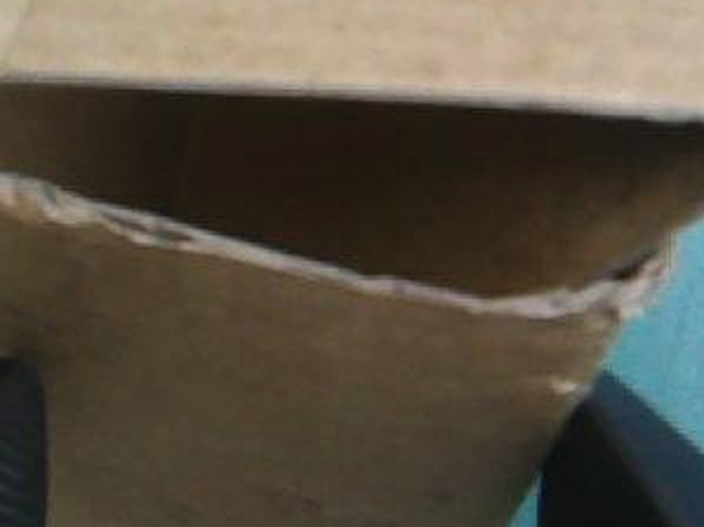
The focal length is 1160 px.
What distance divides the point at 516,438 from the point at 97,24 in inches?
2.24

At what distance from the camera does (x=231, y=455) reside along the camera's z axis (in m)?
0.128

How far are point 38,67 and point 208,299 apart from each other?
0.029 meters

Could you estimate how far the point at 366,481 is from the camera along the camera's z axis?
0.416 feet

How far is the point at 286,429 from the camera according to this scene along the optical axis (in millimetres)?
121

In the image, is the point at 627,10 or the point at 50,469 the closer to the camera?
the point at 627,10

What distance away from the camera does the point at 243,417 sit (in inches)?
4.74

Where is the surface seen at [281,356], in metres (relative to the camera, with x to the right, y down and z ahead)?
(-0.007, 0.009, 0.110)

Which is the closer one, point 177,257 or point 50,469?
point 177,257

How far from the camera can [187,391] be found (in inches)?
4.68

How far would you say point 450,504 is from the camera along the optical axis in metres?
0.128

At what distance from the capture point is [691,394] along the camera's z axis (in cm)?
28.8

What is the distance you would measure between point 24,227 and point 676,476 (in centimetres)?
5.9

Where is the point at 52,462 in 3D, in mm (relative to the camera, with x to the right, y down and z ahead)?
(-35, 23, 139)

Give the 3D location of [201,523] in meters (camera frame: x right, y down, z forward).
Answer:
(-0.018, 0.031, 0.144)

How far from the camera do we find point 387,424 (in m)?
0.116

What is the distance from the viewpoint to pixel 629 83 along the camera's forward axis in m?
0.089

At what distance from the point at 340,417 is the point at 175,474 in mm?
27

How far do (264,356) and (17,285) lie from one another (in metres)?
0.025
